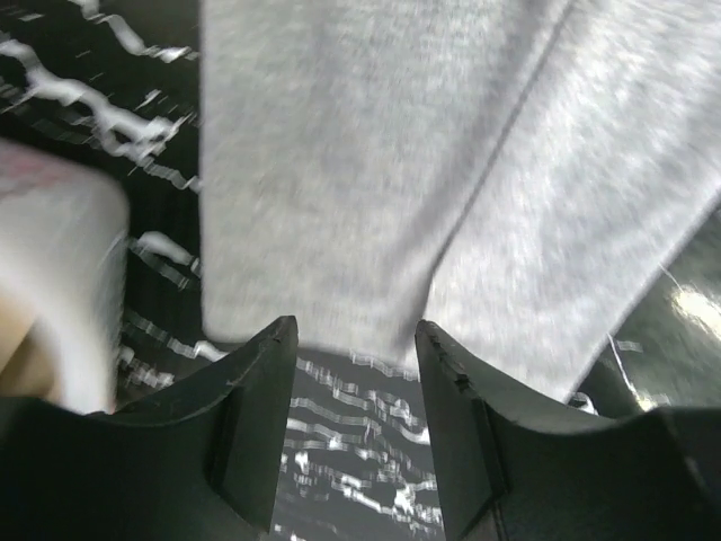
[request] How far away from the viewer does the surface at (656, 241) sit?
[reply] 172 mm.
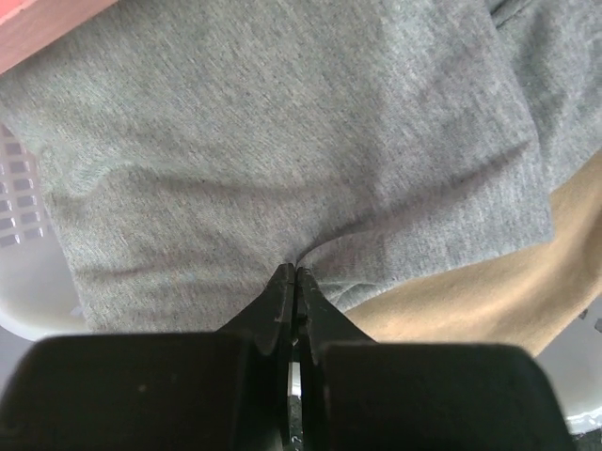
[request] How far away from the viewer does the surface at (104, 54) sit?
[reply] 138 mm.
